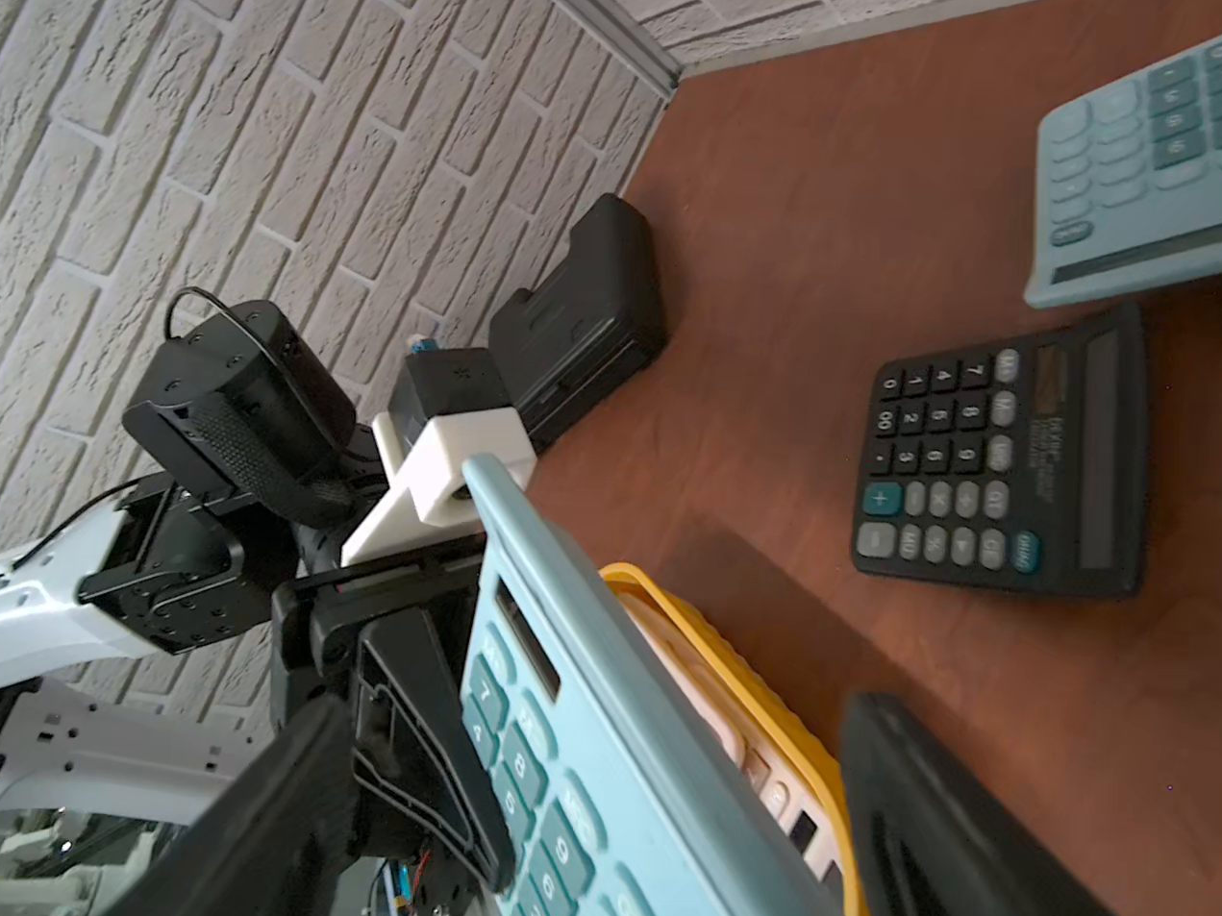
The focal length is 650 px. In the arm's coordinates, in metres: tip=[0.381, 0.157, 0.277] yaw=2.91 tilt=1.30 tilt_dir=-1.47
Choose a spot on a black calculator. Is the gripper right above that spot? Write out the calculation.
Black calculator: pixel (1000, 468)
Where the gripper would land: (701, 753)
Error right in the image ≈ -0.001 m
Error up in the image ≈ 0.138 m
Image right, in the arm's axes = (cos(yaw), sin(yaw)) = (cos(2.91), sin(2.91)) = (-0.973, 0.230)
Image up, in the arm's axes = (-sin(yaw), cos(yaw)) = (-0.230, -0.973)
Move = error right · image right + error up · image up = -0.001 · (-0.973, 0.230) + 0.138 · (-0.230, -0.973) = (-0.031, -0.135) m
Goal = tip + move = (0.381, 0.157) + (-0.031, -0.135) = (0.350, 0.022) m
Length of the move = √((-0.031)² + (-0.135)²) = 0.139 m
Lined up (within 0.02 m)? 0.139 ≥ 0.02, so no
